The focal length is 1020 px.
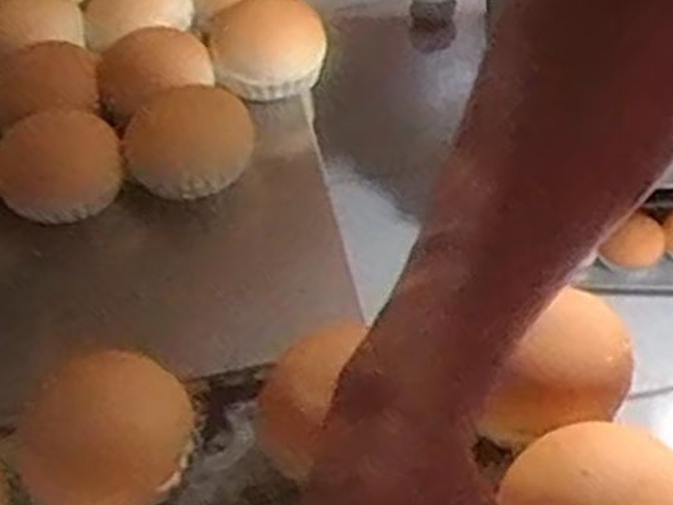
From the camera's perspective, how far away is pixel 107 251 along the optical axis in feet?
2.487

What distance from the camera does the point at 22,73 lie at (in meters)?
0.778

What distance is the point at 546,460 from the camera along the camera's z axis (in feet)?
1.481

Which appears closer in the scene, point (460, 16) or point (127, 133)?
point (127, 133)

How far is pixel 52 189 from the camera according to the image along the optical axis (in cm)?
73.0

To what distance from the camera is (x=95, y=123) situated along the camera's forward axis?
29.03 inches

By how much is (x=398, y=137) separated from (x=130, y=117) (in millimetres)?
1277

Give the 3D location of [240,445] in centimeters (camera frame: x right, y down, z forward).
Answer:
(-5.4, 10.7, 56.6)

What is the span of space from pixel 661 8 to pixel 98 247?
1.656 feet

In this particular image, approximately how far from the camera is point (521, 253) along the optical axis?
328 millimetres

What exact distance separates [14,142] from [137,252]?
0.118 metres

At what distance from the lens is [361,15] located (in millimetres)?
2183

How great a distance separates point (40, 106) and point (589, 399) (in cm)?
45.1

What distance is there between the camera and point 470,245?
318mm

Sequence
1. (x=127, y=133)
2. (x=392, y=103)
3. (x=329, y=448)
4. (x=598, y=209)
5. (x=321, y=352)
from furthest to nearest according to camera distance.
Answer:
1. (x=392, y=103)
2. (x=127, y=133)
3. (x=321, y=352)
4. (x=598, y=209)
5. (x=329, y=448)

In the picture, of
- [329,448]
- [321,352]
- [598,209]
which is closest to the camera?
[329,448]

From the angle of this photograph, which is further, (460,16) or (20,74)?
(460,16)

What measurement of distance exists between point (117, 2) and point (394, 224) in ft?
3.027

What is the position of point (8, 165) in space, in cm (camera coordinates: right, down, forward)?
(-23.0, -6.1, 72.5)

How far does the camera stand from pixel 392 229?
171.9 centimetres

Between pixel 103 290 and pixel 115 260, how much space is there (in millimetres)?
28

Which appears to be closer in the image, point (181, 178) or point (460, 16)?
point (181, 178)

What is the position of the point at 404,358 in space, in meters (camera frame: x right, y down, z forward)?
(0.020, 0.031, 0.303)
